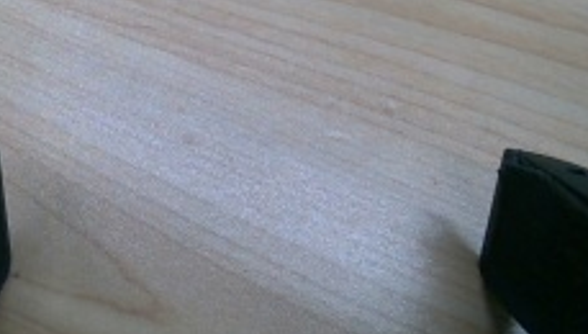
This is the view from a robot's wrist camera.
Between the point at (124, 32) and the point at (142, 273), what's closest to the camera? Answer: the point at (142, 273)
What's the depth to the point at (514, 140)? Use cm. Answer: 12.0 cm
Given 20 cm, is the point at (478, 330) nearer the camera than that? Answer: yes
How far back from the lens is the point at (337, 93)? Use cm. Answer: 11.9 cm
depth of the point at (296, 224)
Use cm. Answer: 10.5 cm
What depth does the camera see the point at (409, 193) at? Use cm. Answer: 11.1 cm
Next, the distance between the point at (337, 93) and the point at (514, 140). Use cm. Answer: 3.6 cm
